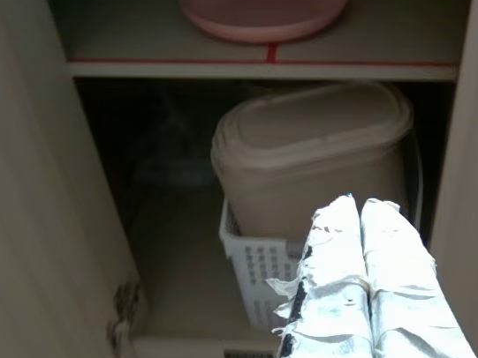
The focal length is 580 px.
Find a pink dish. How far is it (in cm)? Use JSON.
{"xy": [264, 0], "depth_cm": 70.0}
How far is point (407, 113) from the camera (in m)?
0.674
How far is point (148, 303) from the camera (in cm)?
89.0
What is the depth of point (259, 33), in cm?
61.2
